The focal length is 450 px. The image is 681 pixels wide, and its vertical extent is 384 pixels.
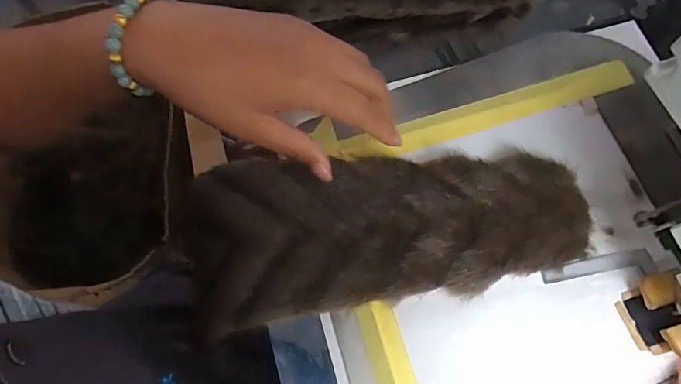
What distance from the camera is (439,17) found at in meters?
0.369

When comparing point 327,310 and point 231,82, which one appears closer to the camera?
point 231,82

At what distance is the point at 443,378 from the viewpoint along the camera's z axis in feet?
0.926

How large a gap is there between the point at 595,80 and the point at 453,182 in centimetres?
15.1

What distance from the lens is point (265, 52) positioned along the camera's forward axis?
0.243m

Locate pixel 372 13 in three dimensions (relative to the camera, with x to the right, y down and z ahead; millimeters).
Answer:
(26, -144, 363)

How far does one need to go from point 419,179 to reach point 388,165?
2.4 cm

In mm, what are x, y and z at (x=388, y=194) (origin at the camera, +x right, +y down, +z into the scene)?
(33, 2, 310)

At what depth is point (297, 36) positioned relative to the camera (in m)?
0.248

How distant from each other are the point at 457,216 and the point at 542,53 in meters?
0.163

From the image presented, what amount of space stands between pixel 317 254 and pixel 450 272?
0.285 feet

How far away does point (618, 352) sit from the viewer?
11.18 inches

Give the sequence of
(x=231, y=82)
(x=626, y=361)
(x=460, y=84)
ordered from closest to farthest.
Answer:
(x=231, y=82) < (x=626, y=361) < (x=460, y=84)

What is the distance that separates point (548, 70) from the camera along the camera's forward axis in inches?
13.99

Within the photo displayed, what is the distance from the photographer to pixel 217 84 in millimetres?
235

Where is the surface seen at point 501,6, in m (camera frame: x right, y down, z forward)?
(0.132, -0.152, 0.368)

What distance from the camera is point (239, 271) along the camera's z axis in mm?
291

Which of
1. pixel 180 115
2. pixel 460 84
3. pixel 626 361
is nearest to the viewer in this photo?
pixel 626 361

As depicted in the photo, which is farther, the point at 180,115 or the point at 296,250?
the point at 180,115

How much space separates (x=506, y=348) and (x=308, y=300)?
0.131 metres

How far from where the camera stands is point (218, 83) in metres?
0.235

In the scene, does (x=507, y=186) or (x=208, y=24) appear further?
(x=507, y=186)

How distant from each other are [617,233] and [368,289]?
17.8 centimetres
